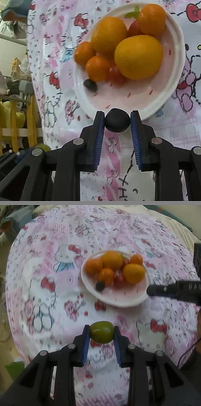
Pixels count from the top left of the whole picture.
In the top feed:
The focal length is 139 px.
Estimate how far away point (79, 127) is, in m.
0.24
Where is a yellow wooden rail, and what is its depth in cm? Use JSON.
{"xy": [13, 118], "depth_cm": 125.5}
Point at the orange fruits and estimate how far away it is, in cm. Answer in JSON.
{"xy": [138, 57], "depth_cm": 14.9}
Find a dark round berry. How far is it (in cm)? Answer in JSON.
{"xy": [117, 120], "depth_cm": 11.5}
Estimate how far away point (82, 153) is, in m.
0.07
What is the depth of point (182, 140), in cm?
14.0
